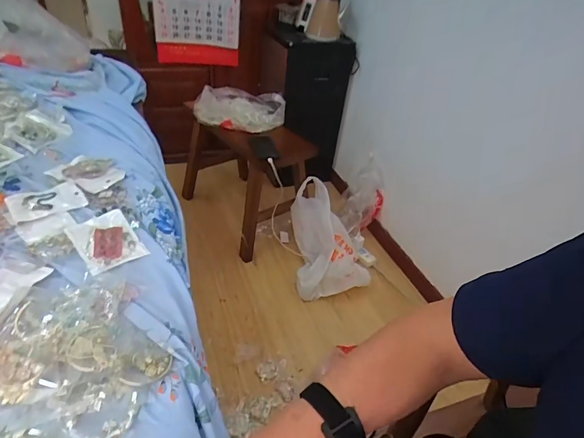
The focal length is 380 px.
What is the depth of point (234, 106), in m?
1.388
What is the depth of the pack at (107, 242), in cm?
52.8
